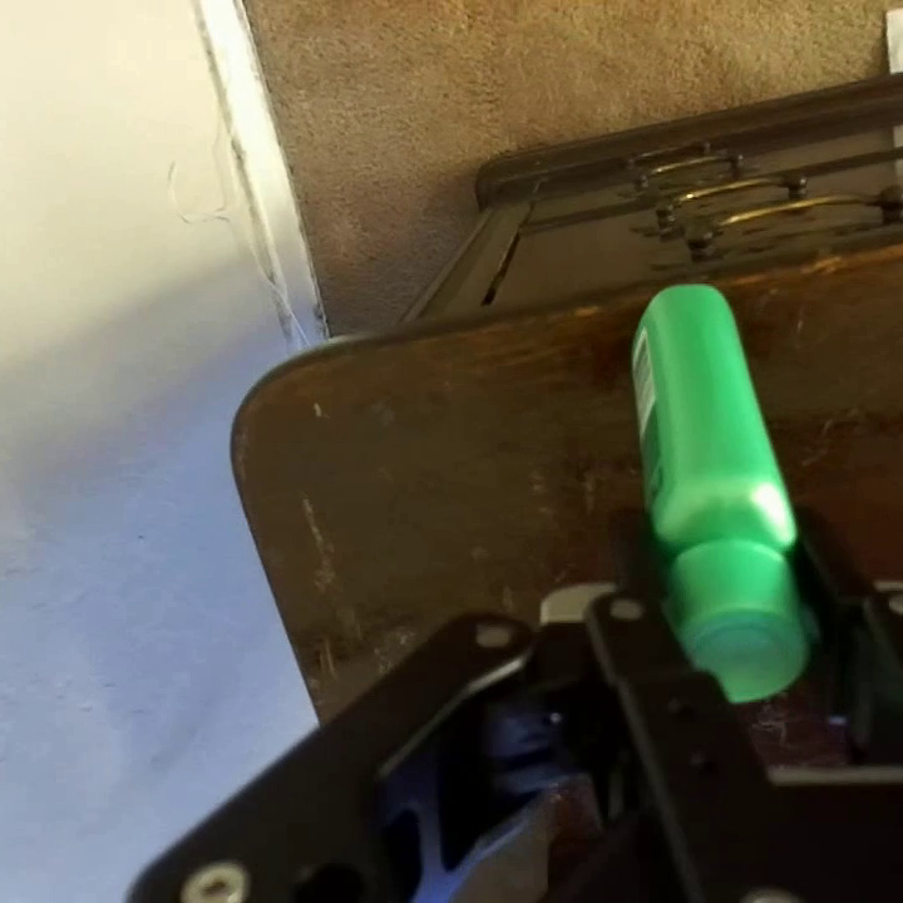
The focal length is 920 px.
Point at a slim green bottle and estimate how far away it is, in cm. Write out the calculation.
Location: (705, 414)
Opposite edges: (646, 508), (782, 479)
Span in pixels = √((782 - 646)² + (508 - 479)²) = 139 px
Actual span ≈ 2.4 cm
Depth = focal length × actual span / span in pixels = 920 × 2.4 / 139 = 15.9 cm
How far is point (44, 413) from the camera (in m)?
0.542
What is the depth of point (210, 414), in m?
0.742
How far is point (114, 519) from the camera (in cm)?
59.4
